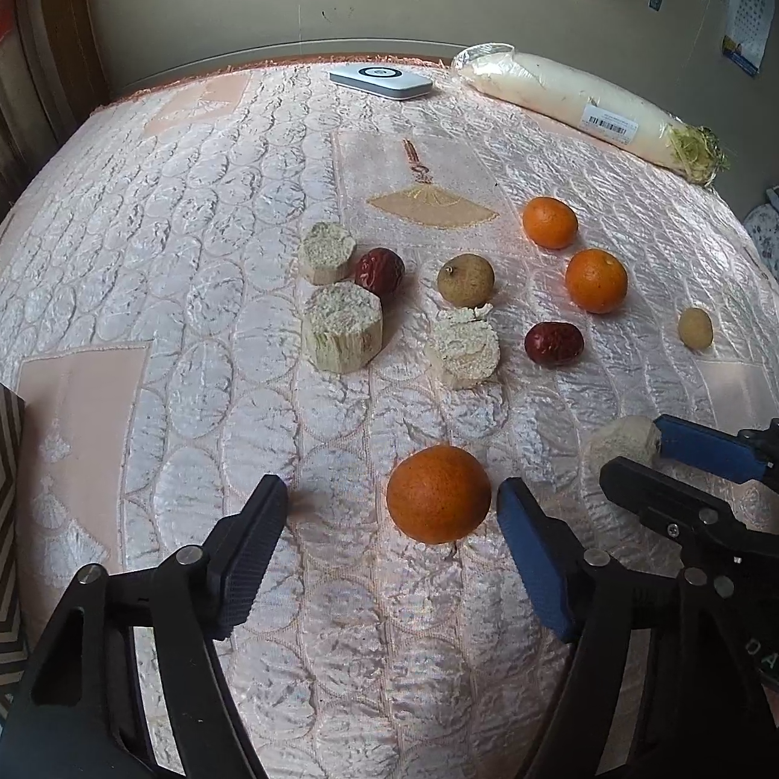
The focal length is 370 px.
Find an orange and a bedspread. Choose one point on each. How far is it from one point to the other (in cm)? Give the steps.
Orange: pixel (437, 493), depth ~ 10.3 cm
Bedspread: pixel (136, 297), depth ~ 15.4 cm
Difference across the image ~ 16.4 cm
Depth difference = 15.4 - 10.3 = 5.1 cm
Straight-line distance = sqrt(difference across the image**2 + depth difference**2) = sqrt(16.4**2 + 5.1**2) = 17.2 cm
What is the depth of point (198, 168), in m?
0.203
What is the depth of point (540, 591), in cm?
7.7
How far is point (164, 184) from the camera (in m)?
0.195
